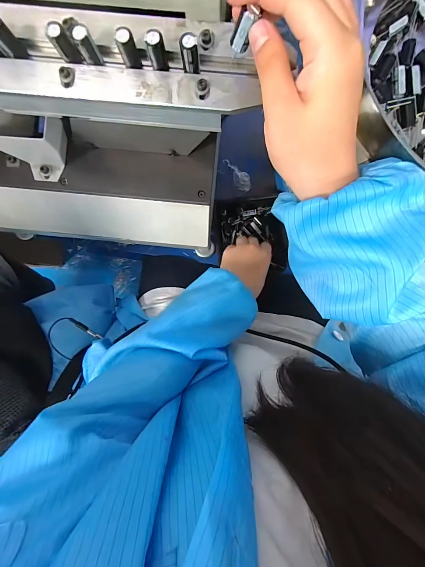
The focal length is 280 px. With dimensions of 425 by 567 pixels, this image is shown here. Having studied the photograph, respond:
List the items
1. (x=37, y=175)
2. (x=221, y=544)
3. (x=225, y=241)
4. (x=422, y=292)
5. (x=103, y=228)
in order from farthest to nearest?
1. (x=225, y=241)
2. (x=103, y=228)
3. (x=37, y=175)
4. (x=422, y=292)
5. (x=221, y=544)

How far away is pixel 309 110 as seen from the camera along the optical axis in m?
0.163

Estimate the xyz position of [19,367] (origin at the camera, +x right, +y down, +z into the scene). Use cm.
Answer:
(-26.4, 11.5, 38.0)

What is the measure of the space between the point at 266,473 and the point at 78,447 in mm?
139

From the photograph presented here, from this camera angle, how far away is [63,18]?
204mm

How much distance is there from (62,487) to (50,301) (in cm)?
34.3

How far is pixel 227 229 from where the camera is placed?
0.498 metres

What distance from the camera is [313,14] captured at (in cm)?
14.3

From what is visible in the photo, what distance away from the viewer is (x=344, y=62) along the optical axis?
149mm

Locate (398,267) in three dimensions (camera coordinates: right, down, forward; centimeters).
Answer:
(12.0, -1.0, 17.9)

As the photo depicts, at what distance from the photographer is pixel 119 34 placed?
189 mm

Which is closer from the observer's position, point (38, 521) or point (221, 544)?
point (221, 544)

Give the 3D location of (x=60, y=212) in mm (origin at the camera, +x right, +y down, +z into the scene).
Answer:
(-202, -94, 370)

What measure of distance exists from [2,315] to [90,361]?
152mm

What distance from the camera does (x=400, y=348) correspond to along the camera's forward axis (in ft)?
0.731

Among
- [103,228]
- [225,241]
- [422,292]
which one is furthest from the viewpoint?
[225,241]

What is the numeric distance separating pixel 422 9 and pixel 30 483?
522 millimetres

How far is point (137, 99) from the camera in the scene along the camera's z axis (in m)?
0.211

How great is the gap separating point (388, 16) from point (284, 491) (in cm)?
43.5

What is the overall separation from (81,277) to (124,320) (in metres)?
0.599

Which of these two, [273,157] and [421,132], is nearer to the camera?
[273,157]

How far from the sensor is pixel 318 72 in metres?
0.153

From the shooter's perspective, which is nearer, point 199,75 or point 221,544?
point 221,544
